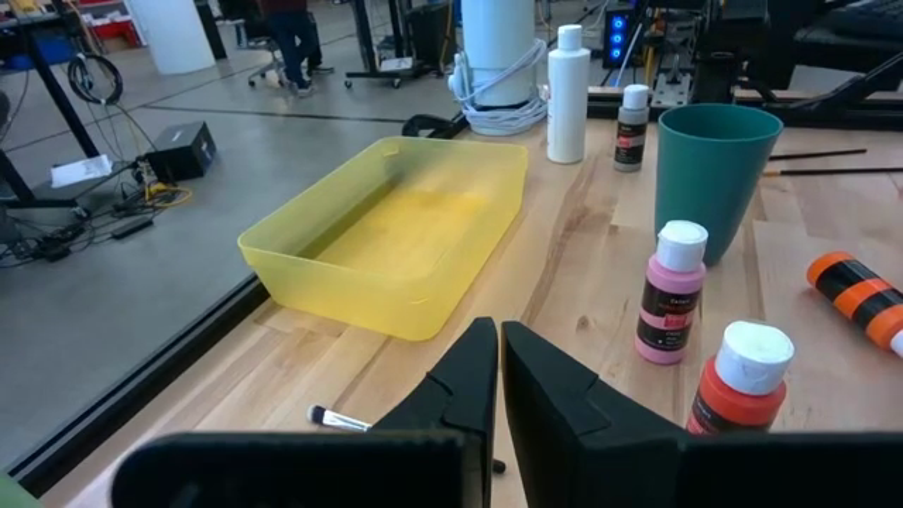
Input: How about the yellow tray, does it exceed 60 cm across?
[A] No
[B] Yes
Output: A
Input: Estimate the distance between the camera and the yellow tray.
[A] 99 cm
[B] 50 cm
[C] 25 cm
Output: B
